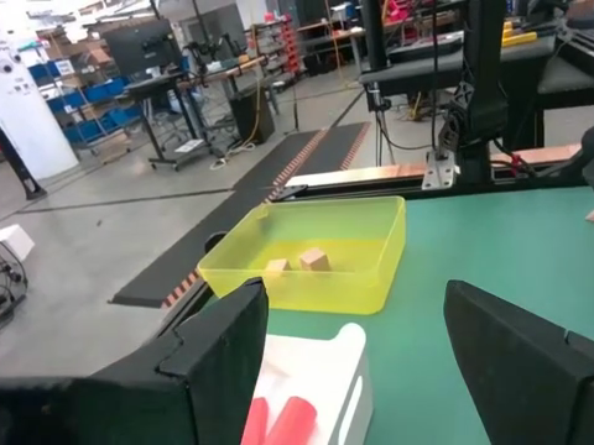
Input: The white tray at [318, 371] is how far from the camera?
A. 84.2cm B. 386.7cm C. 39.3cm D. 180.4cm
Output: C
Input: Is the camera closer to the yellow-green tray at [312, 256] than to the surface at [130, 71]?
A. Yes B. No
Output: A
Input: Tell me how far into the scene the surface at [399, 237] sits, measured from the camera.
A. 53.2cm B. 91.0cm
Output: A
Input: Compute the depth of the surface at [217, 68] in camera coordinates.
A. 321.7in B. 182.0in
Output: B
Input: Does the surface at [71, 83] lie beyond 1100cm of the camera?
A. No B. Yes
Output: A
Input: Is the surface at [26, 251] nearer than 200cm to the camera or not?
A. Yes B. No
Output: B
